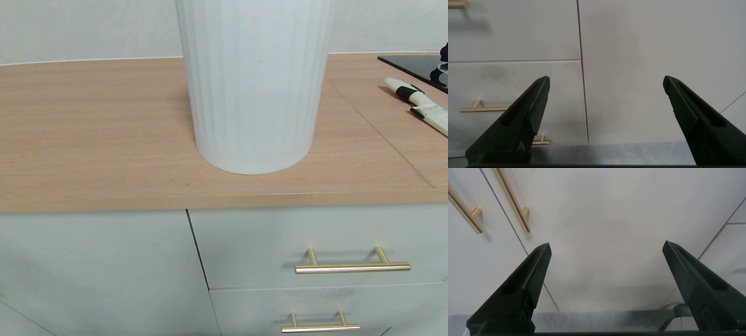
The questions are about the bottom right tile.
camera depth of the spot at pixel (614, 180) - 20.1 centimetres
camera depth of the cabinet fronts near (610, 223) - 25.9 centimetres
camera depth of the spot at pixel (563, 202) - 22.5 centimetres
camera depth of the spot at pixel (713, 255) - 34.3 centimetres
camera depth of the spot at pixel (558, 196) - 21.7 centimetres
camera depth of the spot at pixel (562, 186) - 20.5 centimetres
